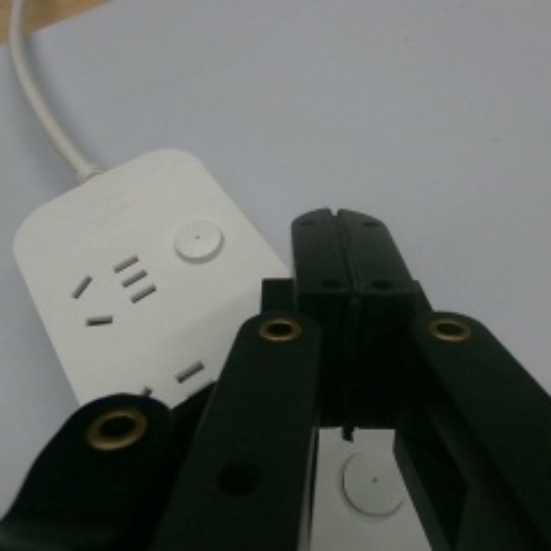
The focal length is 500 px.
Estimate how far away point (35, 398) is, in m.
0.16
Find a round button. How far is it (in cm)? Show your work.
Location: (198, 237)
Edge pixels: (175, 242), (221, 242)
Apparent size = 221 - 175 = 46 px
True size ≈ 1.4 cm
Distance from the camera = focal length * true size / apparent size = 500 * 1.4 / 46 = 15.2 cm
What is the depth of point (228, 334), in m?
0.14
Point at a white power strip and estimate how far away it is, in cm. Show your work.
Location: (145, 258)
Edge pixels: (50, 336), (253, 229)
Apparent size = sqrt((253 - 50)^2 + (336 - 229)^2) = 229 px
True size ≈ 6.6 cm
Distance from the camera = focal length * true size / apparent size = 500 * 6.6 / 229 = 14.4 cm
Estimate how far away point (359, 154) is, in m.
0.21
